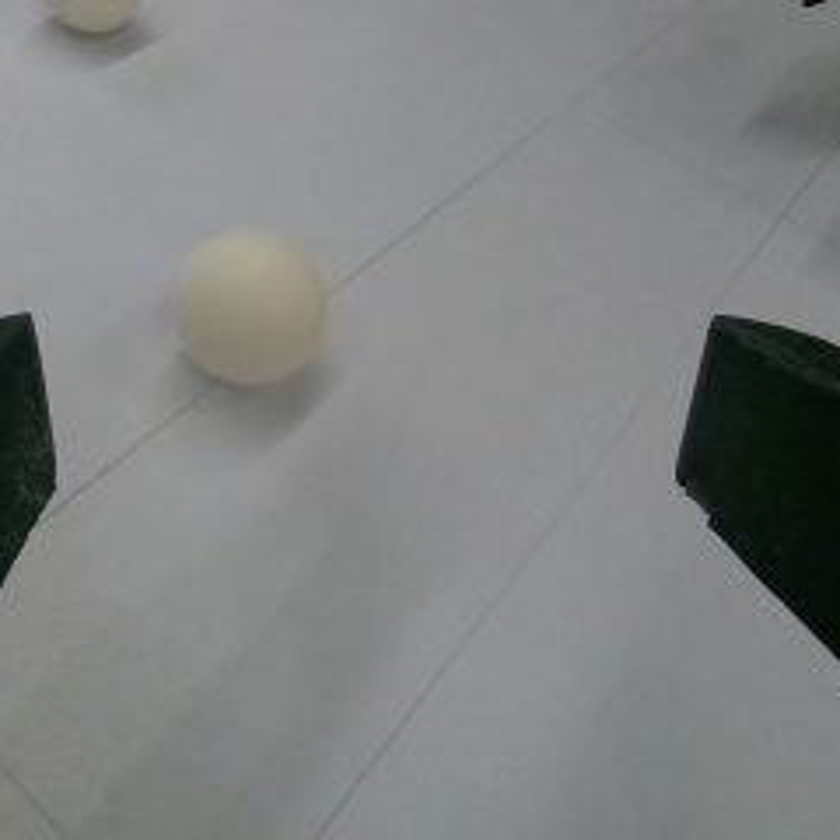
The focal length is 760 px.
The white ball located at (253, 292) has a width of 3.7 centimeters.
